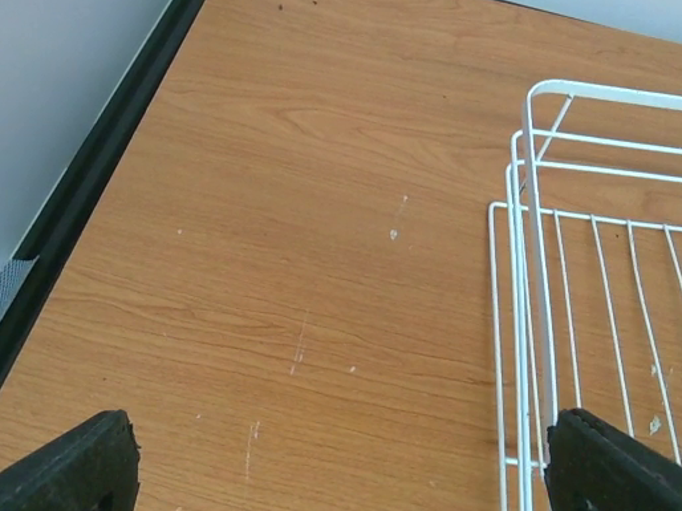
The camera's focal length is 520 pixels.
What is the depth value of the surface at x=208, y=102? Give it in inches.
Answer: The surface at x=208, y=102 sits 17.2 in from the camera.
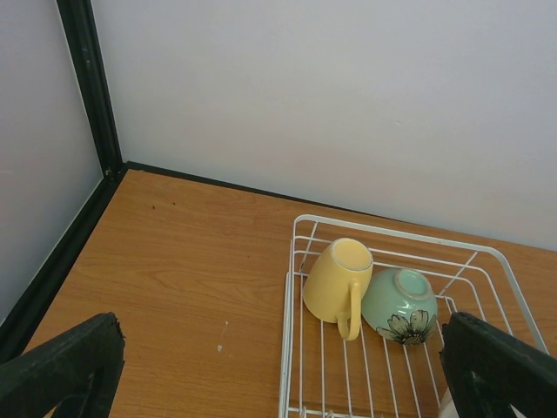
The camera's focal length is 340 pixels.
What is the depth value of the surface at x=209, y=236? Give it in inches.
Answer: The surface at x=209, y=236 sits 21.6 in from the camera.
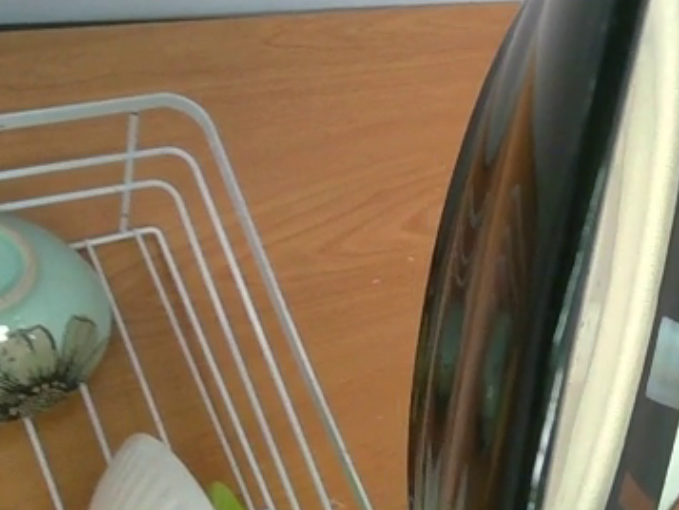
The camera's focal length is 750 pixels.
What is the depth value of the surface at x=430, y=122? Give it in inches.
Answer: The surface at x=430, y=122 sits 24.0 in from the camera.
